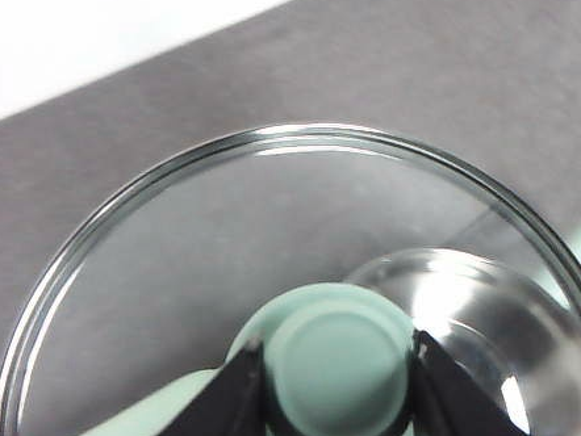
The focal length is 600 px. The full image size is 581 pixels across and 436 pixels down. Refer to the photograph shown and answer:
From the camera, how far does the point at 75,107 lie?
563 mm

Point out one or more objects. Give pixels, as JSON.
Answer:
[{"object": "glass lid", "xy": [304, 292]}]

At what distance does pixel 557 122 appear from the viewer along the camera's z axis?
0.54 meters

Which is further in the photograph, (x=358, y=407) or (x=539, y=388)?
(x=539, y=388)

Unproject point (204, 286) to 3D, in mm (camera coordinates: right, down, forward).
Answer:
(-63, 51, 449)

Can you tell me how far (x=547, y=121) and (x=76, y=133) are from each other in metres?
0.43

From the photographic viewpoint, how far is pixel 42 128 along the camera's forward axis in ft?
1.82

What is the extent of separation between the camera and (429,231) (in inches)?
7.01

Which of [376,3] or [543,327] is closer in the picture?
[543,327]

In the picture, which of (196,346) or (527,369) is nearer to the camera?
(527,369)

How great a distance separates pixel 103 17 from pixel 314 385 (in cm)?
49.3

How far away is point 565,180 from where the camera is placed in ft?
1.68

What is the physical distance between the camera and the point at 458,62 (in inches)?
22.61

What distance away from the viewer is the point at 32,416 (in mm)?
150

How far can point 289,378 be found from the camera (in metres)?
0.11

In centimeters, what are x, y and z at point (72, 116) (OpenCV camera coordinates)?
(-19.6, -9.2, 55.9)

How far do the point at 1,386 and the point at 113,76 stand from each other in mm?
473

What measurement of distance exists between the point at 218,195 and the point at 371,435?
0.09m
